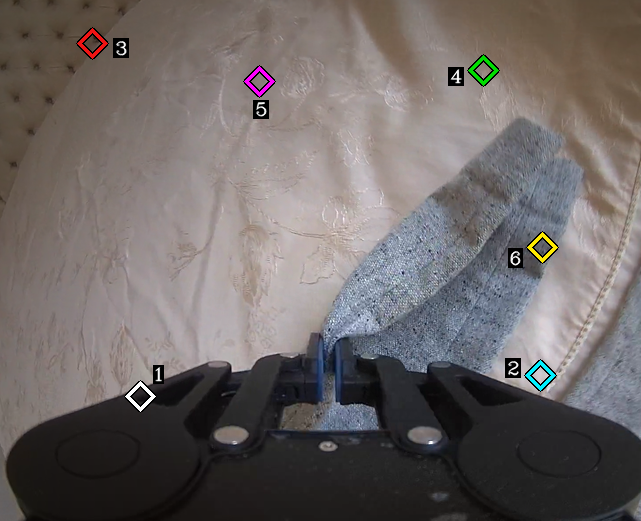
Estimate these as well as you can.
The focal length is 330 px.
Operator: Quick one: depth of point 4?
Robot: 20.8 centimetres
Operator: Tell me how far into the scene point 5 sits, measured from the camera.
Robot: 33.1 centimetres
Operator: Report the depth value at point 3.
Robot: 94.7 centimetres
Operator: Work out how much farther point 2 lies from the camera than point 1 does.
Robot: 8.1 centimetres
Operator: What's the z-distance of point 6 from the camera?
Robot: 14.8 centimetres
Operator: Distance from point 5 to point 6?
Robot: 33.0 centimetres
